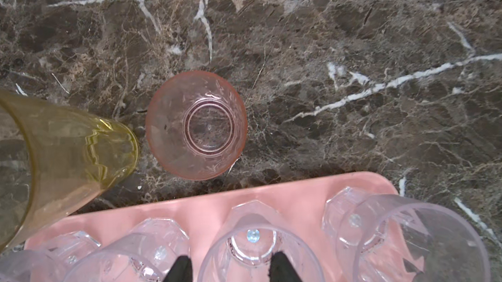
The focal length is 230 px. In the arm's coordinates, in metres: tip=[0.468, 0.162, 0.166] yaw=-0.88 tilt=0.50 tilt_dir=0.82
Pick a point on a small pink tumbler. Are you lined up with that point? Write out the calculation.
Small pink tumbler: at (196, 124)
Where the gripper would land: (238, 191)
Offset right in the image ~ -0.044 m
Offset up in the image ~ 0.064 m
Image right, in the arm's axes = (cos(yaw), sin(yaw)) = (cos(-0.88), sin(-0.88)) = (0.637, -0.771)
Image up, in the arm's axes = (-sin(yaw), cos(yaw)) = (0.771, 0.637)
Move = offset right * image right + offset up * image up = -0.044 * (0.637, -0.771) + 0.064 * (0.771, 0.637) = (0.021, 0.075) m
New position = tip + move = (0.468, 0.162) + (0.021, 0.075) = (0.489, 0.237) m
Length of the move = sqrt(0.021**2 + 0.075**2) = 0.078 m
Lined up (within 0.02 m)? 0.078 >= 0.02, so no
